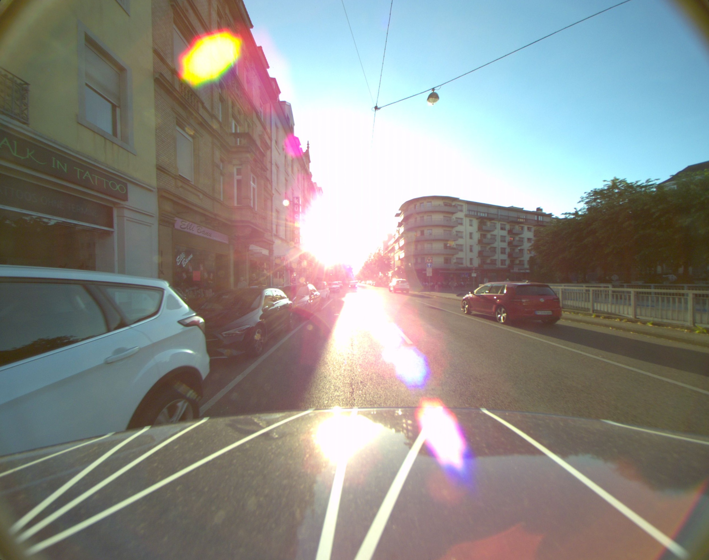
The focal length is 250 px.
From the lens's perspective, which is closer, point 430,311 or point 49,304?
point 49,304

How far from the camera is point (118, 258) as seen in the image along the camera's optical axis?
22.9 ft

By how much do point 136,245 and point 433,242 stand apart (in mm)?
48508

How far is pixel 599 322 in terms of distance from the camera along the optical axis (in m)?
8.68

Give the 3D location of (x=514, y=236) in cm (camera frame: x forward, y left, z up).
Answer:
(6002, -3833, 1125)

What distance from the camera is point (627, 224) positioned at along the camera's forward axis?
1692cm

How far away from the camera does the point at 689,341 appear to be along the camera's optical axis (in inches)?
243

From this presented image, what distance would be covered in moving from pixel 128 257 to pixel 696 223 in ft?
88.0

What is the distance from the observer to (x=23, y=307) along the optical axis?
4.57 ft

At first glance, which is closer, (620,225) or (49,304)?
(49,304)

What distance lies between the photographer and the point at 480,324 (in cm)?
904

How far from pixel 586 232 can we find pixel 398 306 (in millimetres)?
16728

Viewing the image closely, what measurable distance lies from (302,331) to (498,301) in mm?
6729

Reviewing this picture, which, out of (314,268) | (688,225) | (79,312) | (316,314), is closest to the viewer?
(79,312)

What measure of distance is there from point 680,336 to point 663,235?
14727 millimetres

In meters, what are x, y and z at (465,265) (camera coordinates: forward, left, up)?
(52.95, -23.41, 3.68)

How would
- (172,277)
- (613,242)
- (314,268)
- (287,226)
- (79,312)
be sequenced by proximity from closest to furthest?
(79,312) < (172,277) < (613,242) < (287,226) < (314,268)

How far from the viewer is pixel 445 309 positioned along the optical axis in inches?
537

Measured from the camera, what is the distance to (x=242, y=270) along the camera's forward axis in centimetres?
1456

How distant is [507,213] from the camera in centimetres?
5844

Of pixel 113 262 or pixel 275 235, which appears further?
pixel 275 235

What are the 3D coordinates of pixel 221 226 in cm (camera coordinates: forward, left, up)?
(1211, 652, 273)

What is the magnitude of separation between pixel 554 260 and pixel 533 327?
19727 mm
